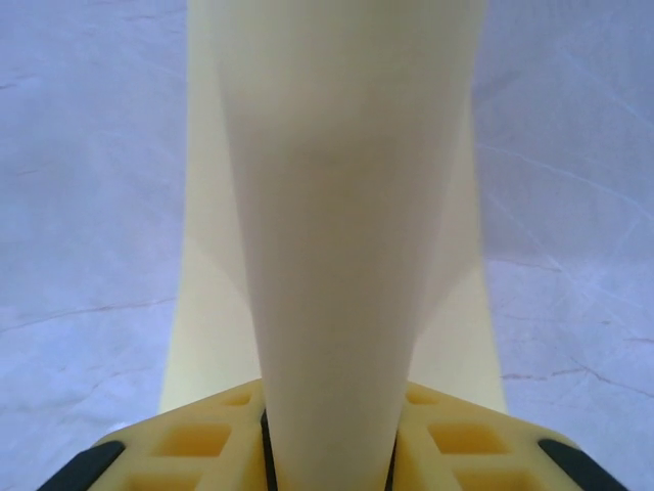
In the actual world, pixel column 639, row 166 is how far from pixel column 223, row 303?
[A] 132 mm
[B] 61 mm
A
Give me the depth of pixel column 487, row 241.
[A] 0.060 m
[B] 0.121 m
B
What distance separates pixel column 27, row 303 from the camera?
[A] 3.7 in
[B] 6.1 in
B
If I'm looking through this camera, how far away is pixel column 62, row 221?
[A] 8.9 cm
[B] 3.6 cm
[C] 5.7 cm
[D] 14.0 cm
D
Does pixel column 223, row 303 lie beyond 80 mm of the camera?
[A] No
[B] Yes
B
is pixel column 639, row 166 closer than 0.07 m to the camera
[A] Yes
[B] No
B
